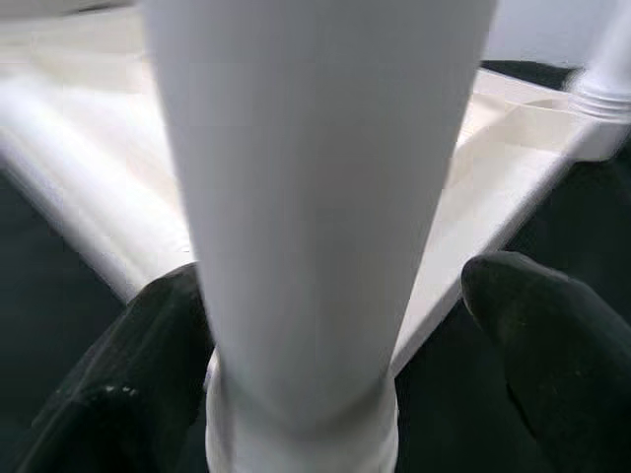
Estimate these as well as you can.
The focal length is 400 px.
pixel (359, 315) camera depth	0.058 metres.
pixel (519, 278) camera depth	0.077 metres.
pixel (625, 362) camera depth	0.058 metres.
